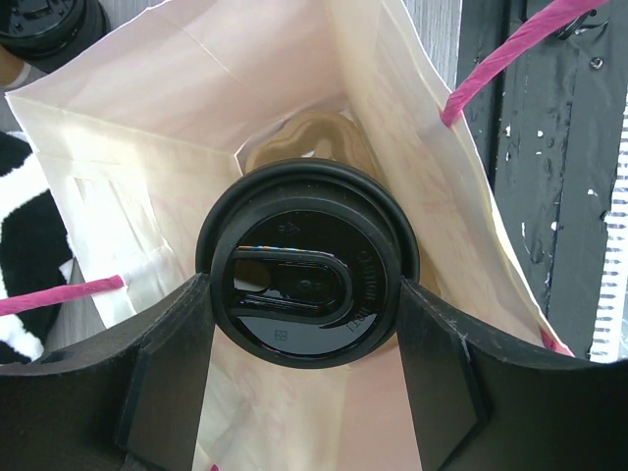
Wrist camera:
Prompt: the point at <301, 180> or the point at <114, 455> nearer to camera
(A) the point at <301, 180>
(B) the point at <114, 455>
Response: (B)

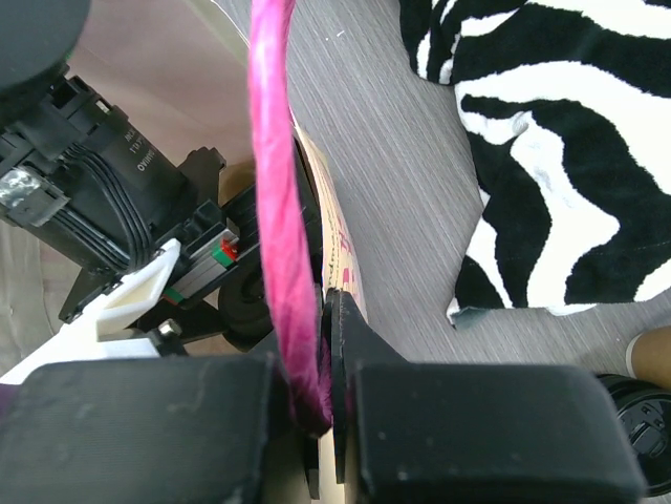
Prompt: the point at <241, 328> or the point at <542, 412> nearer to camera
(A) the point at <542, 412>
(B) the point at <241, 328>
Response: (A)

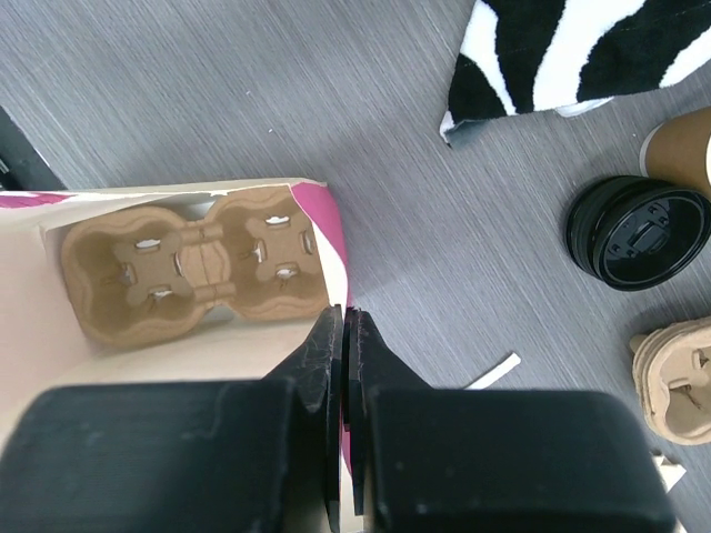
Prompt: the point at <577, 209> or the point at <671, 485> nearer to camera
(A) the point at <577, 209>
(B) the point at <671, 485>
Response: (A)

